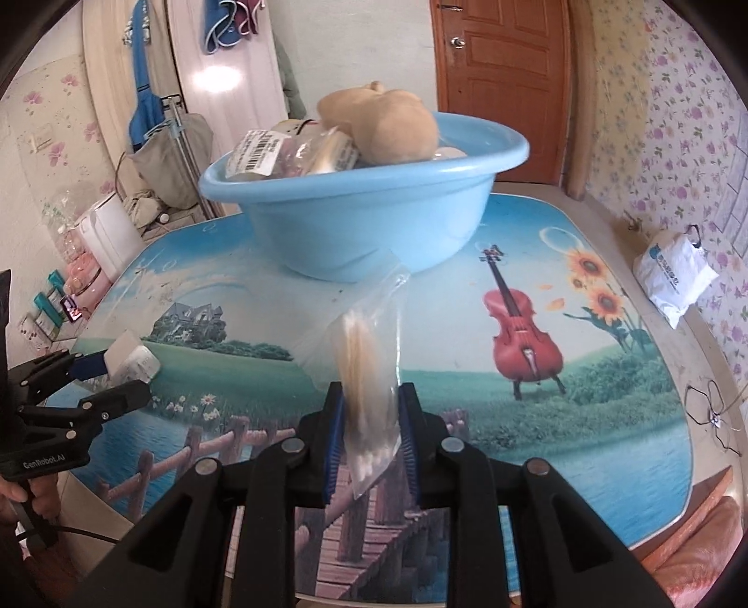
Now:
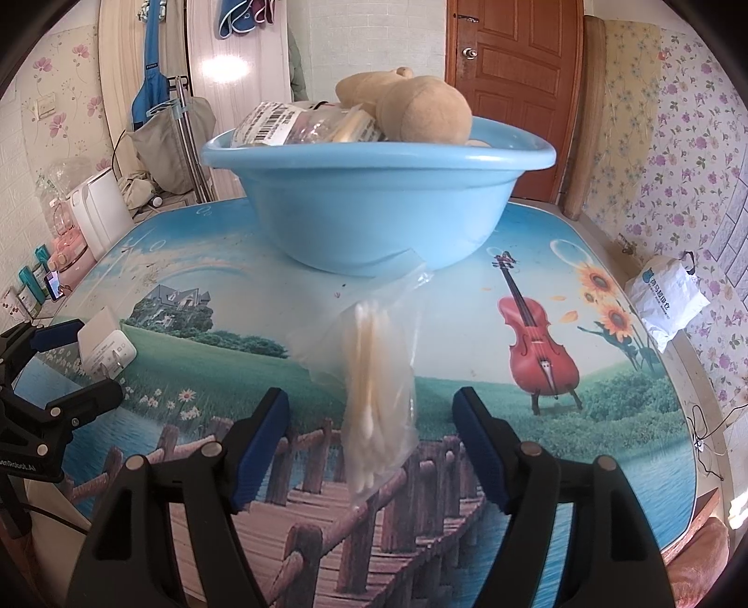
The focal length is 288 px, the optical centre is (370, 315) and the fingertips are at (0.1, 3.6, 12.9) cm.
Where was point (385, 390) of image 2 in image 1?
[373, 390]
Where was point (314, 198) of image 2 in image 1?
[302, 219]
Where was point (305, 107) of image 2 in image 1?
[290, 130]
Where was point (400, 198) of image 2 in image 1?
[378, 213]
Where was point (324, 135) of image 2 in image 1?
[307, 158]
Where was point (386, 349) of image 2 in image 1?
[372, 353]
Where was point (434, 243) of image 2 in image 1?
[418, 245]
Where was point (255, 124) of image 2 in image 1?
[245, 154]
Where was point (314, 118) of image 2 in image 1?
[298, 142]
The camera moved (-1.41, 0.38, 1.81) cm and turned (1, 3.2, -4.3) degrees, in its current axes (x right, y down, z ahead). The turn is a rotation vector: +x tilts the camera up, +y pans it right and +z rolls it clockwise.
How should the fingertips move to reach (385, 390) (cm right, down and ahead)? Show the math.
Same point in image 1: (373, 390)
Lens distortion: small
Corrected for the turn = (373, 390) rotated by (-1, -3.2, 4.3) degrees = (351, 395)
Parallax in x = 351 - 385 = -34 px
Pixels from centre = 351 - 370 = -19 px
Depth = (focal length · move right - pixels from centre · move ahead) / parallax = (288 · (-1.41) - (-19) · 1.81) / (-34) = (-406.08 - (-34.39)) / (-34) = -371.69 / (-34) = 10.9 cm
Right of the camera = (x - centre x) · depth / focal length = (385 - 370) · 10.9 / 288 = 0.6 cm
Down from the camera = (y - centre y) · depth / focal length = (390 - 315) · 10.9 / 288 = 2.8 cm
Offset = (right, down, depth) - fingertips = (0.6, 2.8, 10.9) - (0.1, 3.6, 12.9) = (0.5, -0.8, -2.0) cm
Between the fingers? maybe
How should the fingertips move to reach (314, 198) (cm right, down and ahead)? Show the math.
Same point in image 1: (302, 219)
Lens distortion: small
Corrected for the turn = (302, 219) rotated by (-1, -3.2, 4.3) degrees = (293, 218)
Parallax in x = 293 - 314 = -21 px
Pixels from centre = 293 - 370 = -77 px
Depth = (focal length · move right - pixels from centre · move ahead) / parallax = (288 · (-1.41) - (-77) · 1.81) / (-21) = (-406.08 - (-139.37)) / (-21) = -266.71 / (-21) = 12.7 cm
Right of the camera ≈ -2.7 cm
Down from the camera ≈ -5.6 cm
Offset = (right, down, depth) - fingertips = (-2.7, -5.6, 12.7) - (0.1, 3.6, 12.9) = (-2.8, -9.2, -0.2) cm
Between the fingers? no
